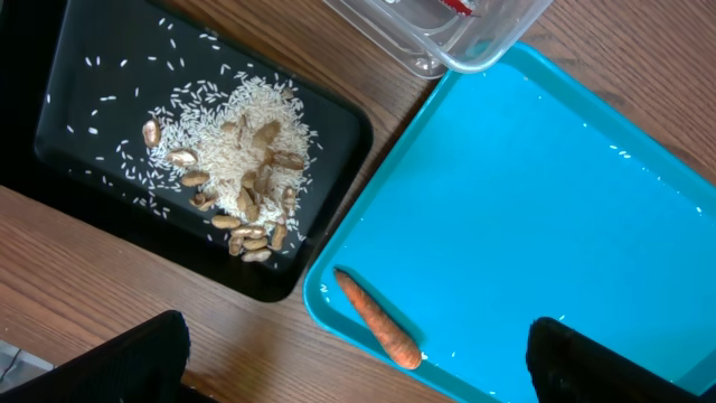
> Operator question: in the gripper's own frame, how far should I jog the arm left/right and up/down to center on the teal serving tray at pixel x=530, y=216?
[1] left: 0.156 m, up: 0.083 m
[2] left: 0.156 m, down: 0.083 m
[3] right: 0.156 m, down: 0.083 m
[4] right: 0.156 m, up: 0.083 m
[3]
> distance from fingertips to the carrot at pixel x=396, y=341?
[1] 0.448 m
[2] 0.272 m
[2]
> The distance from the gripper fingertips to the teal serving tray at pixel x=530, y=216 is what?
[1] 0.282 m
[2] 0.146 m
[1]
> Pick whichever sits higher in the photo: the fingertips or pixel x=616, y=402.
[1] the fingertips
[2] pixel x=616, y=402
[1]
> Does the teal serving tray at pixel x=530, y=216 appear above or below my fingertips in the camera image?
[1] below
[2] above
[2]
